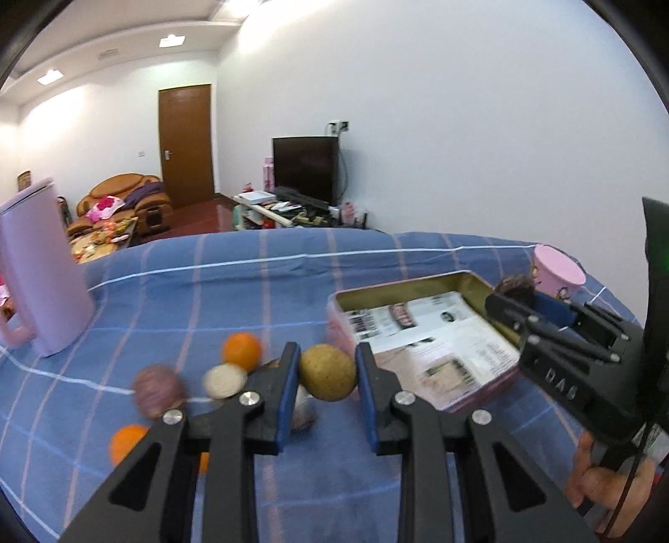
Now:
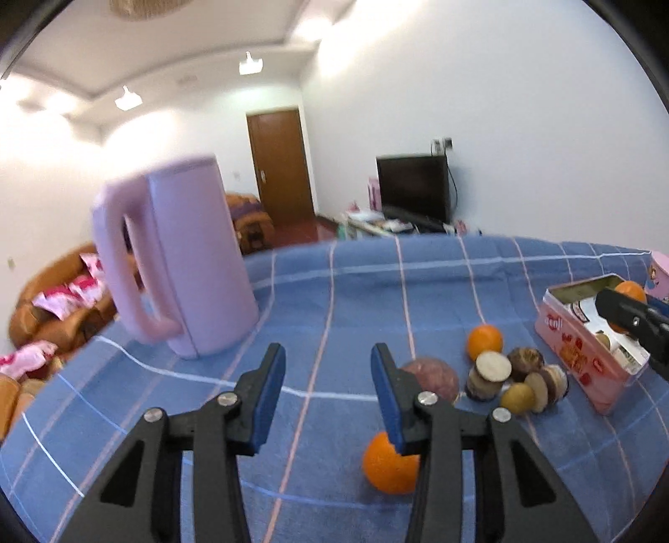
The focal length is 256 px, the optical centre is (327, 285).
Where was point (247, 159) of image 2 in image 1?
[153, 138]
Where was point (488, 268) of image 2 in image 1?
[287, 266]
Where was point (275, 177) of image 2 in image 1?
[179, 156]
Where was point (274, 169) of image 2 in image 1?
[179, 148]
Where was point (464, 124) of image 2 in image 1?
[362, 109]
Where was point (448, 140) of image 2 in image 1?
[345, 123]
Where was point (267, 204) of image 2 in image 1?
[169, 183]
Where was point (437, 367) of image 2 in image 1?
[153, 376]
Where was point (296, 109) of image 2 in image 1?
[208, 87]
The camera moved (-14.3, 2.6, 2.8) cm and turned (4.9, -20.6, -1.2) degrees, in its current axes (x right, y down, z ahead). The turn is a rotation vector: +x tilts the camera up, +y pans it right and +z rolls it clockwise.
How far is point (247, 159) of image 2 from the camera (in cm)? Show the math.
Match in image 1: (153, 138)
Lens distortion: too large to triangulate
Depth ≈ 361.3 cm
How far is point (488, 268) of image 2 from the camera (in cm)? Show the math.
Match in image 1: (287, 266)
Lens distortion: too large to triangulate
Depth ≈ 28.3 cm
